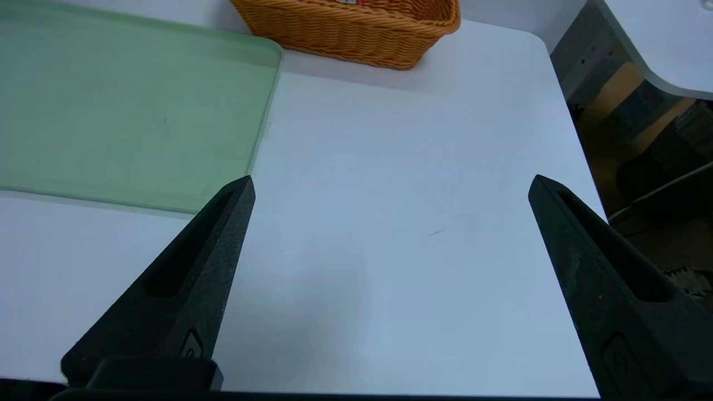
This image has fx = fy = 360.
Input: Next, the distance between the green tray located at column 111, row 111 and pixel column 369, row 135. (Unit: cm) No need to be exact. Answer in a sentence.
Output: The green tray located at column 111, row 111 and pixel column 369, row 135 are 28 cm apart.
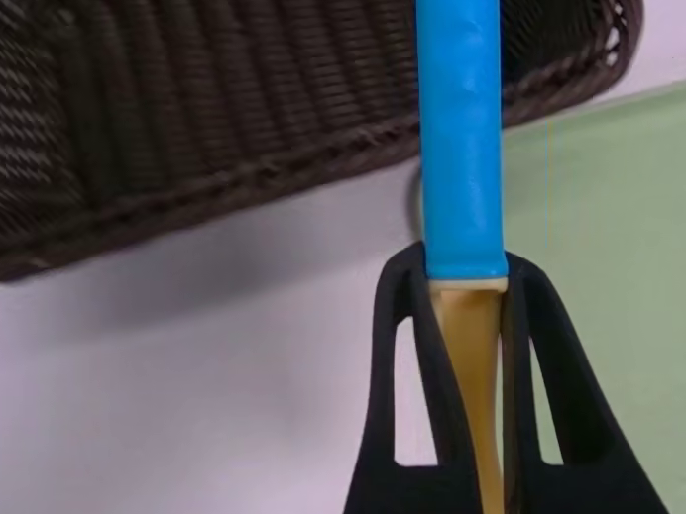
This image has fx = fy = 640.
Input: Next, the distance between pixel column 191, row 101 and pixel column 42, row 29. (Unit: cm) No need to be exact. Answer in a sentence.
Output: Pixel column 191, row 101 and pixel column 42, row 29 are 9 cm apart.
